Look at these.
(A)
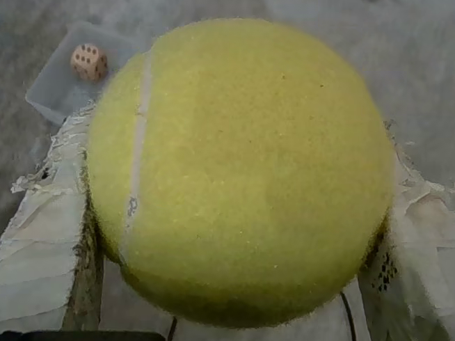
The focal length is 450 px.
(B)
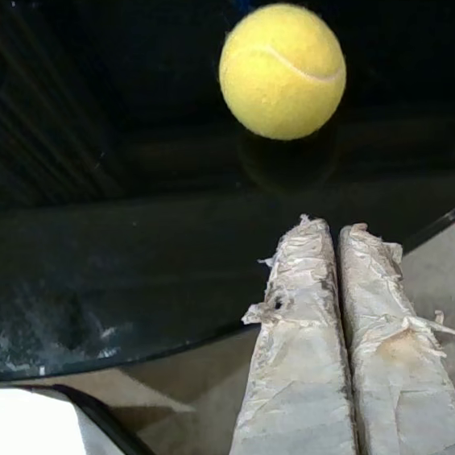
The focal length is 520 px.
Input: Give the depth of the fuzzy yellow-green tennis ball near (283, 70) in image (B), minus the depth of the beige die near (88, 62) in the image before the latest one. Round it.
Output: -21 in
